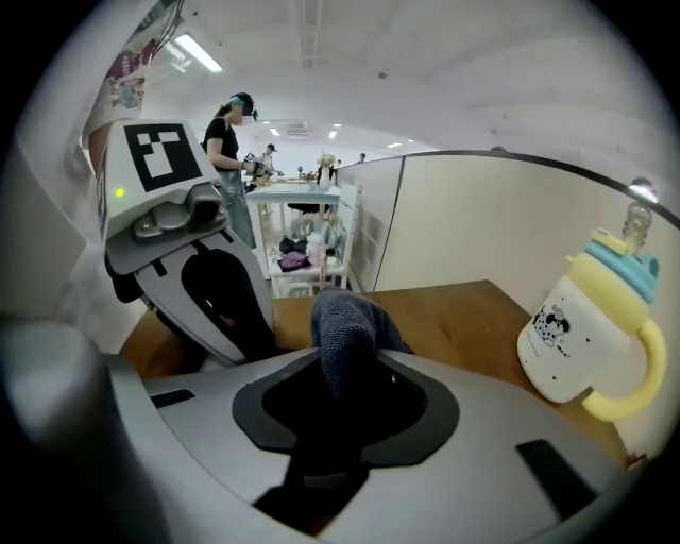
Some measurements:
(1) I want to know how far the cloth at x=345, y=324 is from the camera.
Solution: 9 centimetres.
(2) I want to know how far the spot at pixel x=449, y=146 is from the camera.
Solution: 314 centimetres.
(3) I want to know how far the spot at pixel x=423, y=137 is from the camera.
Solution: 317 centimetres.
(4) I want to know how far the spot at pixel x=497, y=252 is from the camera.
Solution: 26 centimetres.
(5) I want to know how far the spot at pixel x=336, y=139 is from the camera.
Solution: 367 centimetres.
